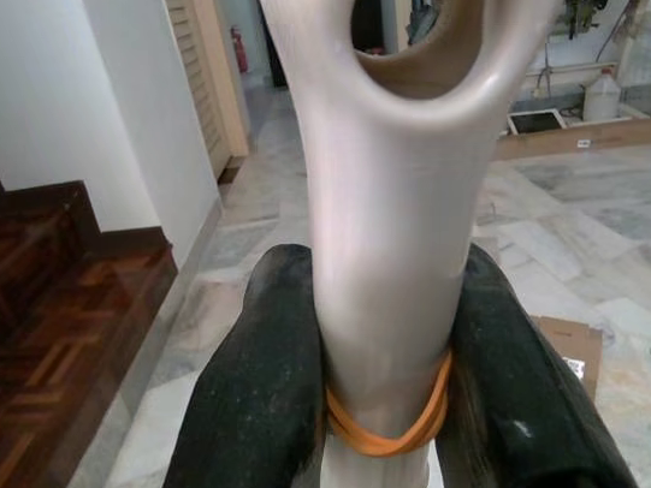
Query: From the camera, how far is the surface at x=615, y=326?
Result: ~1.137 meters
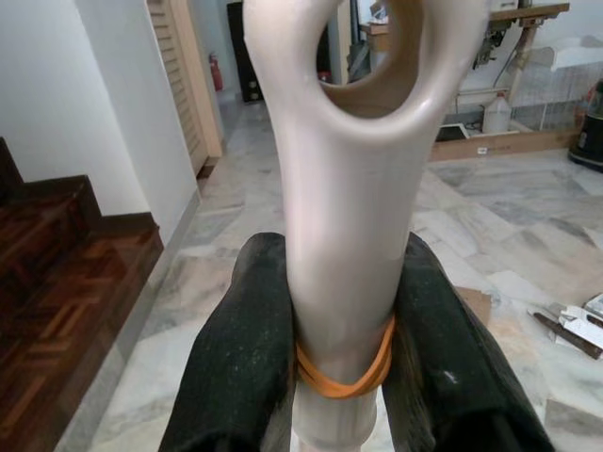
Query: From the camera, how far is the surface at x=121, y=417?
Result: ~0.933 meters
